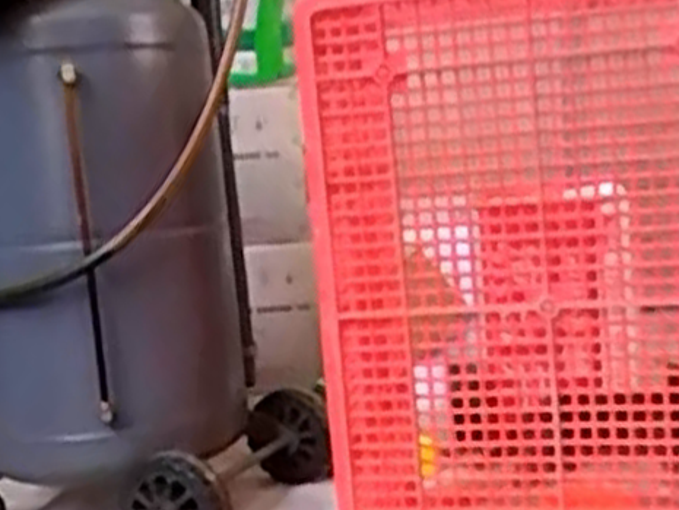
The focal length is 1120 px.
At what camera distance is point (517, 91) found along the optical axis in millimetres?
1039

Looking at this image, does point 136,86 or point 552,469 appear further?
point 136,86

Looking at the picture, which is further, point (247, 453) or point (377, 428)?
point (247, 453)

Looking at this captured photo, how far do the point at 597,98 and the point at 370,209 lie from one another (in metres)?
0.242

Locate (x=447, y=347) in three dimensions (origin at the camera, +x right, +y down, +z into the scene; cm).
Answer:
(10.9, 9.3, 114.1)

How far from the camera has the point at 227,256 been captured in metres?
1.565

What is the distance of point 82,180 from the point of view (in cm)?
135.3

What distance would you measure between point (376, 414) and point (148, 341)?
0.373m

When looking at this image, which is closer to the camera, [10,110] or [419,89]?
[419,89]

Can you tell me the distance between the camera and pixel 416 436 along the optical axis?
3.832ft

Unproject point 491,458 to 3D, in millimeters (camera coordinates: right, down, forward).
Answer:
(155, 207, 1155)

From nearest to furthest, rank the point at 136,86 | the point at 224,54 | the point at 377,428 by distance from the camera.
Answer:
1. the point at 377,428
2. the point at 136,86
3. the point at 224,54

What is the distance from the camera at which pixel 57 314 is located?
137.7 centimetres

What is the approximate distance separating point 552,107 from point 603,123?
0.161 feet

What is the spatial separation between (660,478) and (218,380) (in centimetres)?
61.2

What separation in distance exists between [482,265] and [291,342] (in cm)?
100.2

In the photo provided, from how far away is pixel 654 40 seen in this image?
99.8 cm

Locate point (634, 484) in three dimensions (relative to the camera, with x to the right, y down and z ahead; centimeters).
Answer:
(29.2, 22.7, 112.3)

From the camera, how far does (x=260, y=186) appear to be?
1.951m

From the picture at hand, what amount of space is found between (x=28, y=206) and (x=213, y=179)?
25.0 cm

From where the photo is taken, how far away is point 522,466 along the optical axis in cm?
115.3

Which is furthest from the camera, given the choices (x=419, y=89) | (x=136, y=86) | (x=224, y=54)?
(x=224, y=54)

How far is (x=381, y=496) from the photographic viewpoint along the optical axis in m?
1.180
